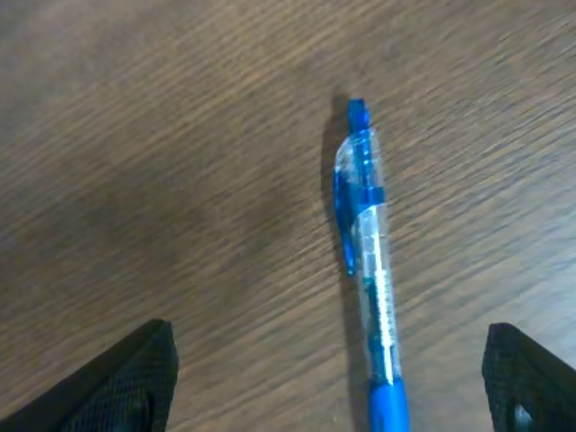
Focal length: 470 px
What's the camera's distance to the blue pen at column 359, row 200?
144mm
How much left-right adjustment before the fingers are lined up with the blue pen at column 359, row 200?
Right: 8mm
